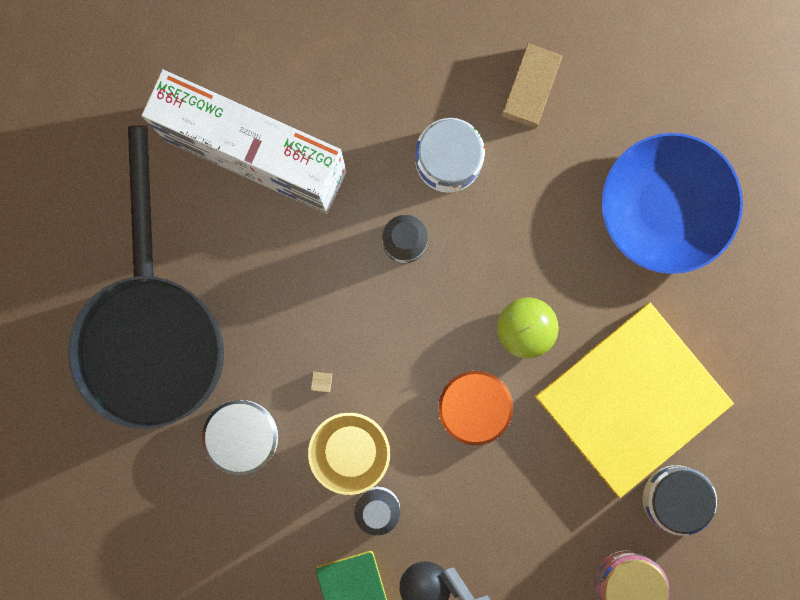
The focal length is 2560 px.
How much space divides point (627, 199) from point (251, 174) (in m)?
0.439

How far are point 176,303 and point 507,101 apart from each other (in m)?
0.443

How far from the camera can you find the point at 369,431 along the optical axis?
2907mm

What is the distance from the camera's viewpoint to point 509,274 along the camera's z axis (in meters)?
2.939

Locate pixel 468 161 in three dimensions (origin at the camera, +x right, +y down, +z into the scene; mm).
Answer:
(76, -153, 2830)

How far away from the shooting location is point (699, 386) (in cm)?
290.2

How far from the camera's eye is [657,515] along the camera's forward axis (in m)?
2.834

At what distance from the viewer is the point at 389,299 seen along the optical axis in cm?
293.8

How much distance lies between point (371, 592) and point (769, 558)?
1.503 feet

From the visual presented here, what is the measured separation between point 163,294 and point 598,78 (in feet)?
1.833

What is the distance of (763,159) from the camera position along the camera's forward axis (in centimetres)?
294.4

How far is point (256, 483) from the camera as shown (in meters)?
2.931

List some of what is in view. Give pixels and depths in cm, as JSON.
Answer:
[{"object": "cube", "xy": [321, 382], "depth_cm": 291.3}, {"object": "can", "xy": [239, 437], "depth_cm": 289.8}]

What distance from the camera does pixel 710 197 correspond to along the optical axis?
9.624 feet

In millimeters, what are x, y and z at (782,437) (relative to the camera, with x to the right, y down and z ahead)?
(439, 158, 2933)
